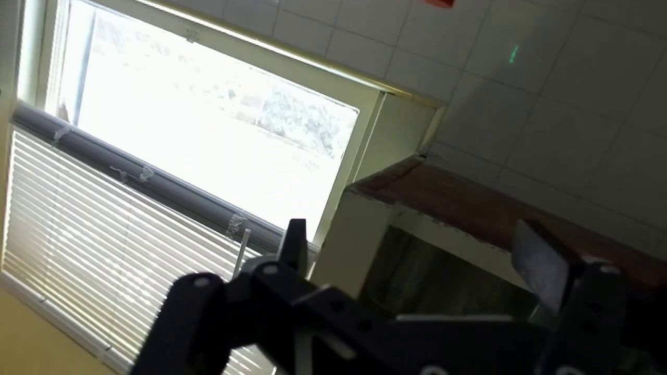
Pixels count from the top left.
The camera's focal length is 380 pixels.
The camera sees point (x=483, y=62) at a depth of 55.1 centimeters.
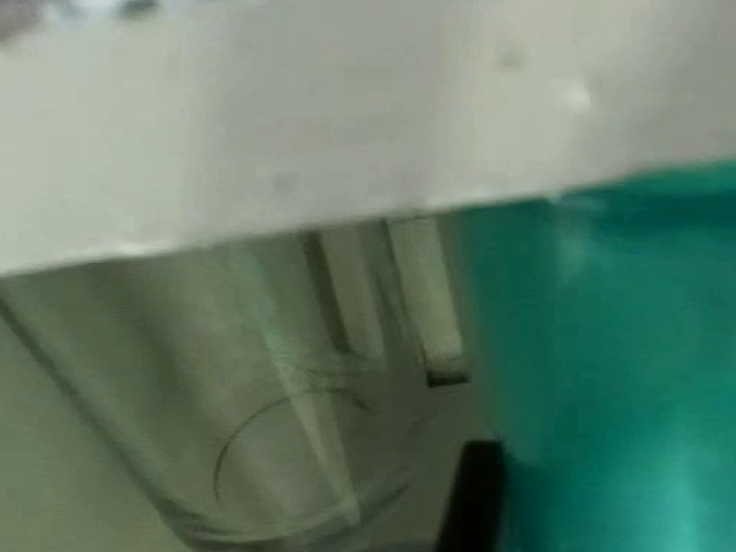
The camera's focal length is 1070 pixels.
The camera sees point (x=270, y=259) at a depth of 23.7 centimeters.
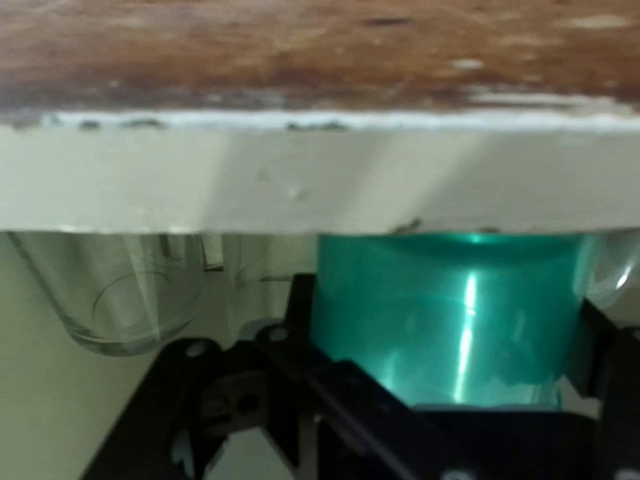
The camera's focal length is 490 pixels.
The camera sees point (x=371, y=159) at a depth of 7.6 centimeters.
